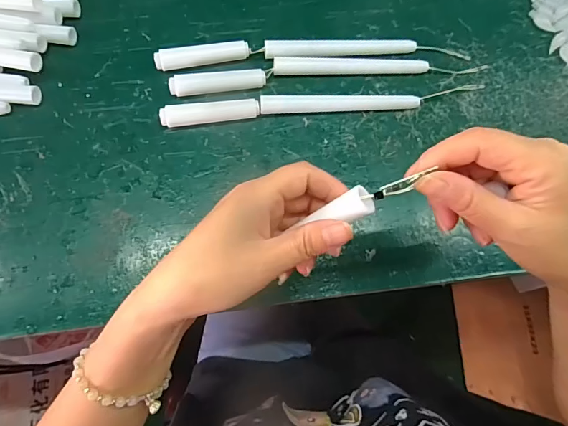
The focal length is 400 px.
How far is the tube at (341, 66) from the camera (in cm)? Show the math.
Edge pixels: (272, 67), (429, 66)
Physical span ≈ 15.5 cm
Apparent span = √((429 − 272)² + (67 − 66)²) = 157 px
Distance = focal length × physical span ÷ apparent span = 400 × 15.5 ÷ 157 = 39.5 cm
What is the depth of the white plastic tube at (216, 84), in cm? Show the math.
Edge pixels: (168, 87), (266, 77)
Physical span ≈ 9.3 cm
Apparent span = √((266 − 168)² + (87 − 77)²) = 99 px
Distance = focal length × physical span ÷ apparent span = 400 × 9.3 ÷ 99 = 37.6 cm
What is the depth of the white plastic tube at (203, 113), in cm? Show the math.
Edge pixels: (159, 118), (259, 108)
Physical span ≈ 9.3 cm
Apparent span = √((259 − 159)² + (118 − 108)²) = 100 px
Distance = focal length × physical span ÷ apparent span = 400 × 9.3 ÷ 100 = 37.2 cm
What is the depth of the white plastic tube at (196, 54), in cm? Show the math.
Edge pixels: (153, 61), (251, 49)
Physical span ≈ 9.5 cm
Apparent span = √((251 − 153)² + (61 − 49)²) = 99 px
Distance = focal length × physical span ÷ apparent span = 400 × 9.5 ÷ 99 = 38.4 cm
